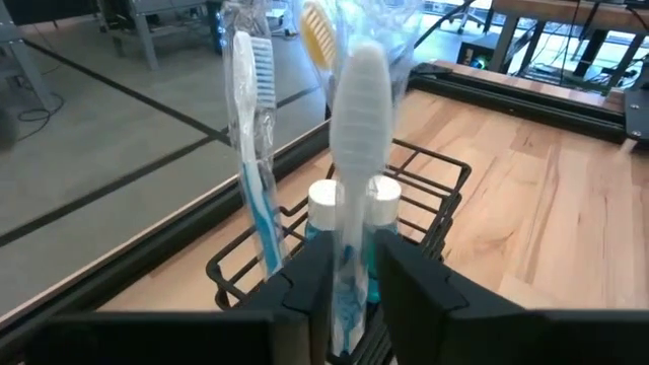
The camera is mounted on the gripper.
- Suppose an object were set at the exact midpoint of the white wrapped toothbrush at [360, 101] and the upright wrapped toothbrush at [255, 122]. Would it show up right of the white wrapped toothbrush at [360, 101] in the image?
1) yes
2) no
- 2
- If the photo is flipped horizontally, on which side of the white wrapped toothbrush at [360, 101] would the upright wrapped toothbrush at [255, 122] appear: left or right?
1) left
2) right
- 2
